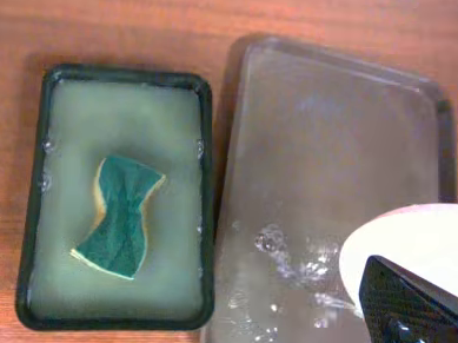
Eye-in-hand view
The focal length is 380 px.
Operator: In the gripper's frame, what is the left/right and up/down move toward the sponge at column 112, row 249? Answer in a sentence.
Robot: In the gripper's frame, pointing the fingers straight at the sponge at column 112, row 249 calls for a shift of 62 mm left and 189 mm down.
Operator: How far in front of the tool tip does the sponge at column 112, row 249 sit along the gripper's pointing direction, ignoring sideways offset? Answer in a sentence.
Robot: Along where the gripper points, the separation between its tips and the sponge is 225 mm.
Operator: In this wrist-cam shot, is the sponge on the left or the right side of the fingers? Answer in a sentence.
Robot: To grasp the sponge, the jaws have to slide left.
